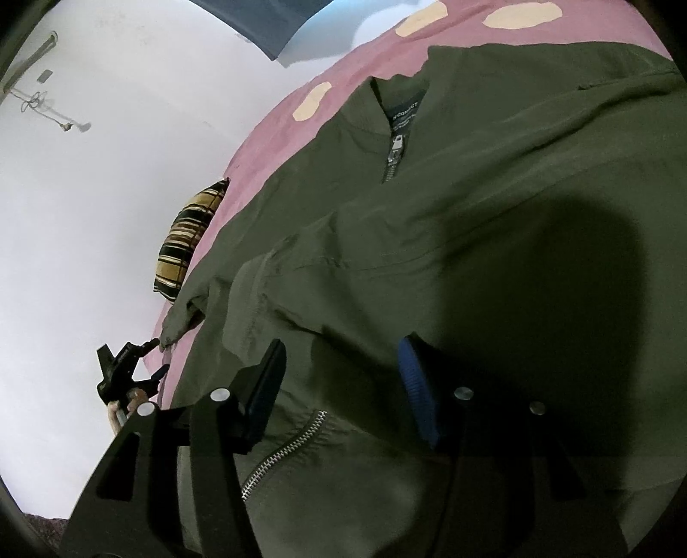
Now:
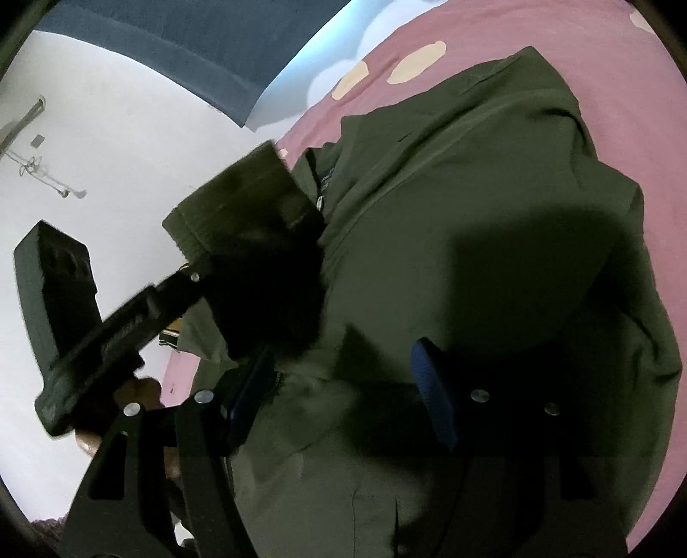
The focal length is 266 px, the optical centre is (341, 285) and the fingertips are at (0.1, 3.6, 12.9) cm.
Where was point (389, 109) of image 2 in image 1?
[510, 48]
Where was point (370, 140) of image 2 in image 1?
[488, 77]
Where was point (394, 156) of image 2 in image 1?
[567, 110]
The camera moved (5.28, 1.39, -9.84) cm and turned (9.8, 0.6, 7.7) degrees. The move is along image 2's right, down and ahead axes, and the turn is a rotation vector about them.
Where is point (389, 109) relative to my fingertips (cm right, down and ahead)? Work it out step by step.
Same point in image 1: (510, 48)
Lens distortion: too large to triangulate
Depth by eye ≈ 23.7 cm
Right of the camera ≈ 5.2 cm
Down from the camera ≈ -18.9 cm
From the fingertips = (right, down, depth) - fingertips = (5.2, -18.9, 23.7) - (0.1, 3.6, 12.9) = (5.1, -22.5, 10.8) cm
If I closed now, would that point be between the fingertips? no
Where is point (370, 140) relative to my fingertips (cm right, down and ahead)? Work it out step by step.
Same point in image 1: (488, 77)
Lens distortion: too large to triangulate
Depth by eye ≈ 24.3 cm
Right of the camera ≈ 3.0 cm
Down from the camera ≈ -14.8 cm
From the fingertips = (right, down, depth) - fingertips = (3.0, -14.8, 24.3) - (0.1, 3.6, 12.9) = (2.9, -18.4, 11.4) cm
If I closed now, would that point be between the fingertips? no
